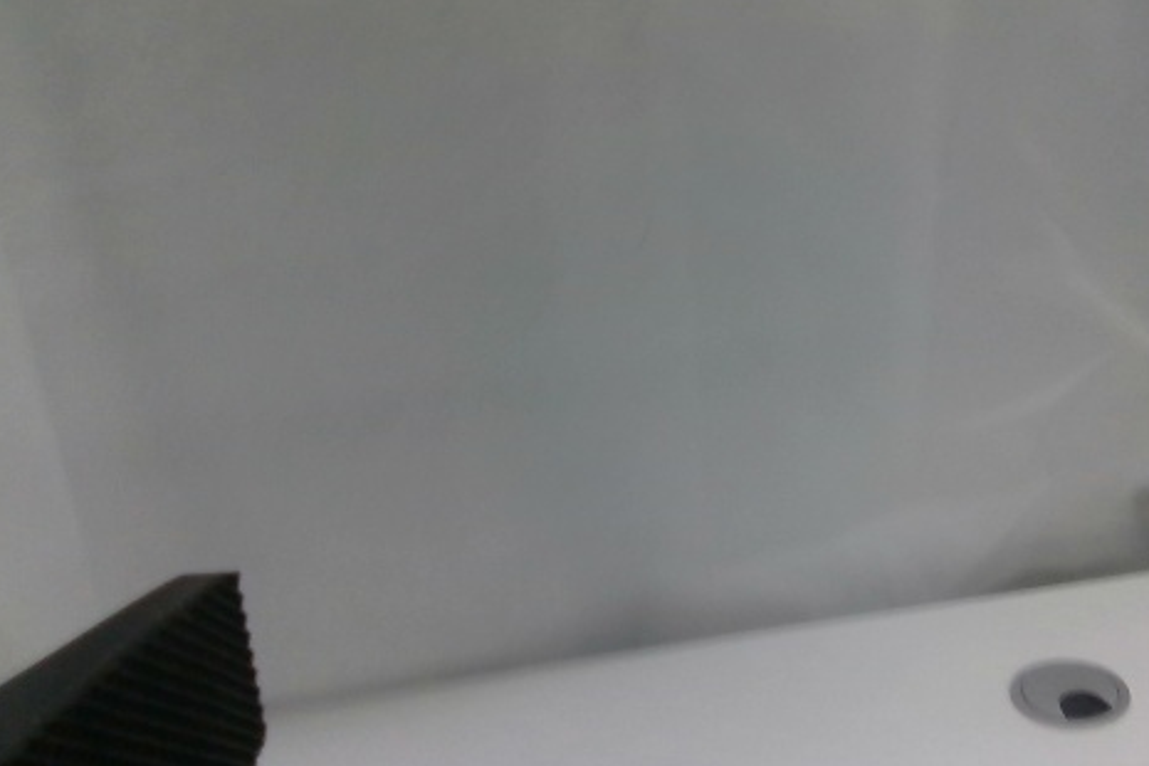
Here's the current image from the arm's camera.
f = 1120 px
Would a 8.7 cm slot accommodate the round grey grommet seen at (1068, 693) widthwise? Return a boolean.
true
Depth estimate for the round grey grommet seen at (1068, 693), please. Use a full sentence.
Along the camera's viewing axis, the round grey grommet seen at (1068, 693) is 0.559 m out.
